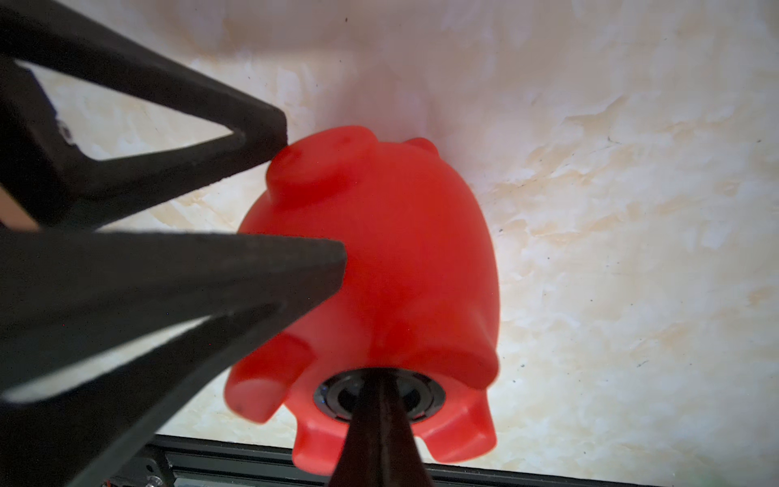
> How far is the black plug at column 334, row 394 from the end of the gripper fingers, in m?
0.017 m
